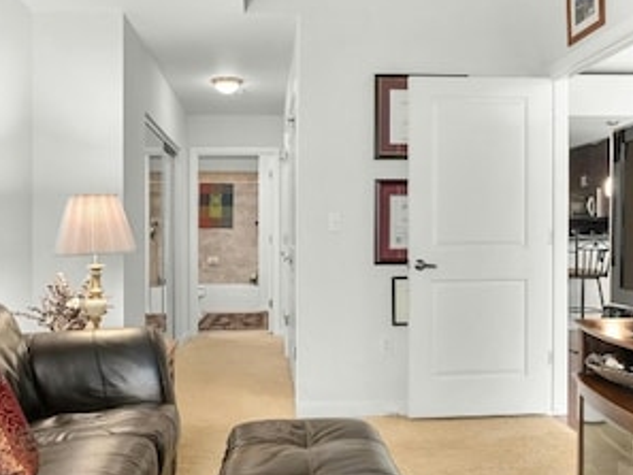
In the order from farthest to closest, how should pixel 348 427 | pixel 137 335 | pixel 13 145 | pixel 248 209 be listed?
pixel 248 209
pixel 13 145
pixel 137 335
pixel 348 427

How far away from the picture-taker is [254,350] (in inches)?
236

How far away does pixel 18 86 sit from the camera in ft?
11.6

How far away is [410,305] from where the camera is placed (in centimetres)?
364

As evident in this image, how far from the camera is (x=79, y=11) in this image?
3753 millimetres

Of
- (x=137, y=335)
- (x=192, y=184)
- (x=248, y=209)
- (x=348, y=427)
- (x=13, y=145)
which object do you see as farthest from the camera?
(x=248, y=209)

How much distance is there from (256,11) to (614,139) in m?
2.25

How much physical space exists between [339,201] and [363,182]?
0.60 feet

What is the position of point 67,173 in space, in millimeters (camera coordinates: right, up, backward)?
(-1493, 376, -3730)

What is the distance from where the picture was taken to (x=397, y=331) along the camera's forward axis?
383cm

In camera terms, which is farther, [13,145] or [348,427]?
[13,145]

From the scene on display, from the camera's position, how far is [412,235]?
3.59m

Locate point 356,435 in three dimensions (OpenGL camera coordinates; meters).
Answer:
(0.13, -0.63, -1.97)

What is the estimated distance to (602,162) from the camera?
7279 millimetres

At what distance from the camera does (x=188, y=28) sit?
4133 mm

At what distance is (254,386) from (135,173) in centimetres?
171

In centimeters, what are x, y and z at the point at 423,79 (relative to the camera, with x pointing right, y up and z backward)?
(60, 88, -364)

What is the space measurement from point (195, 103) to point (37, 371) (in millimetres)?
4389

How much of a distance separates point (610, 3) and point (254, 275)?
19.6ft

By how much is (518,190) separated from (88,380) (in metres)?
2.57

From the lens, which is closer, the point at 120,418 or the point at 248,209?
the point at 120,418

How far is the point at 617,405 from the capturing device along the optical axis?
2055 mm
